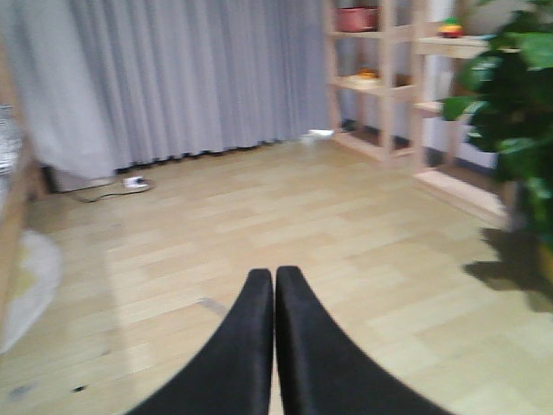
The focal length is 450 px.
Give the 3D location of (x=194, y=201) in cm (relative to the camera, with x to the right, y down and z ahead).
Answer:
(-45.1, -3.3, 247.7)

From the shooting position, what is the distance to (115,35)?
266.4 cm

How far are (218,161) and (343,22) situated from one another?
1196mm

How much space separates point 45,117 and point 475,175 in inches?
94.17

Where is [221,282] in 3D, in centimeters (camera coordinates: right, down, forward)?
(-19.9, 27.2, 165.3)

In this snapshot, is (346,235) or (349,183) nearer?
(346,235)

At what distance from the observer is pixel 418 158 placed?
8.278ft

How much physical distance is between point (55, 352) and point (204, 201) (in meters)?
1.165

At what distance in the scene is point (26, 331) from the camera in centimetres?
154.9

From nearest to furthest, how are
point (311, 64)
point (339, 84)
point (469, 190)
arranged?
point (469, 190) < point (339, 84) < point (311, 64)

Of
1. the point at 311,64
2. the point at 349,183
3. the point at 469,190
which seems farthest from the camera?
the point at 311,64

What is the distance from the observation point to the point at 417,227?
207.2 cm

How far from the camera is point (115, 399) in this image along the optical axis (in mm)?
1201

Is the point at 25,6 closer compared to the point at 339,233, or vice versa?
the point at 339,233

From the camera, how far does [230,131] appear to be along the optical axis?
3161 mm

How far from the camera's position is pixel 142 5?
2.679m

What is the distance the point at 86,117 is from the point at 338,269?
1810 mm

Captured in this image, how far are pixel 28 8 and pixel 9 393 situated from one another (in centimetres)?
199.6

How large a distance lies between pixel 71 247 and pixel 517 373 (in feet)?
5.943

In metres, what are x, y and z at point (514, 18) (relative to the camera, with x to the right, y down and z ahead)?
(0.726, -0.578, 1.376)

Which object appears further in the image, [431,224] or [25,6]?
[25,6]

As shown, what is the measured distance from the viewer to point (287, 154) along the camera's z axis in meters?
3.106

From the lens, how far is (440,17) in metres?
2.297
